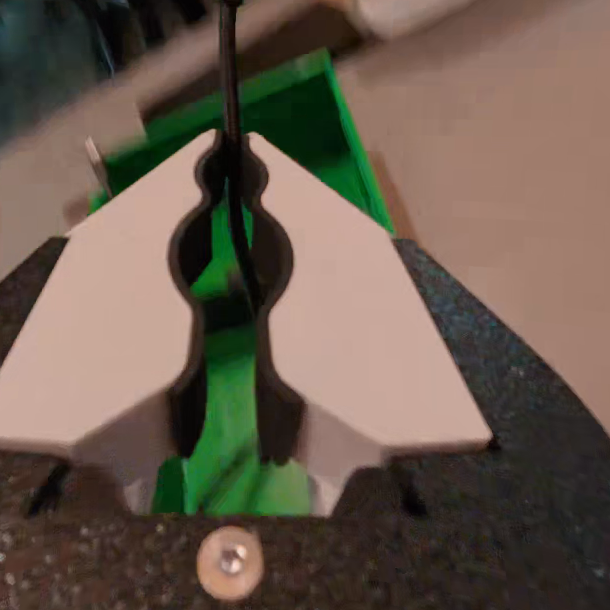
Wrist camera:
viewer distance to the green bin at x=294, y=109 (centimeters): 40.5
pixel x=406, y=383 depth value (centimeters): 7.7
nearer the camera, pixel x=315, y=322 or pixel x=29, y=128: pixel x=315, y=322
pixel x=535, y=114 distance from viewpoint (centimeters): 42.2
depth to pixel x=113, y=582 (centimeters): 5.3
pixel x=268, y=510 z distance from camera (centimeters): 38.7
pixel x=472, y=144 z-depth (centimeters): 43.1
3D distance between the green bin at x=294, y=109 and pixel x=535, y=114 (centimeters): 18.6
